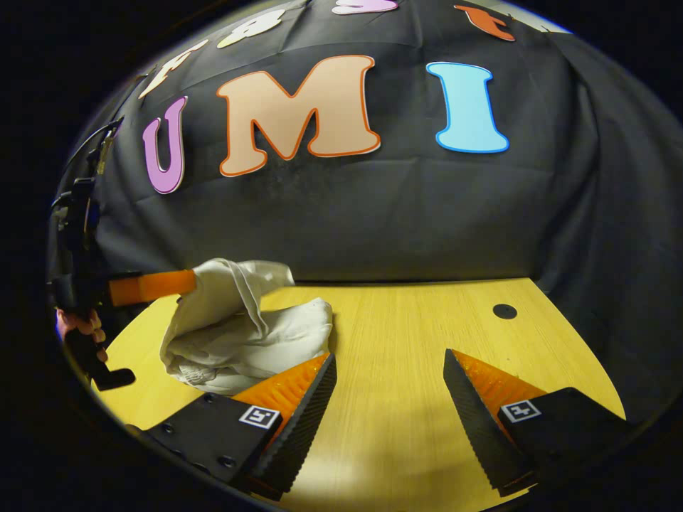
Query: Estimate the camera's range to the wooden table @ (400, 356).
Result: Estimated at 13.4 in.
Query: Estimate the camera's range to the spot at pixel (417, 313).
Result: Estimated at 17.5 in.
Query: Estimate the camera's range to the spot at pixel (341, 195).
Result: Estimated at 18.8 in.
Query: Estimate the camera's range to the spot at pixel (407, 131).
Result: Estimated at 15.5 in.
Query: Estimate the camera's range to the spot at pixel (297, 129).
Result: Estimated at 16.5 in.
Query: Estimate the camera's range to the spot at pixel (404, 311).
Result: Estimated at 18.0 in.
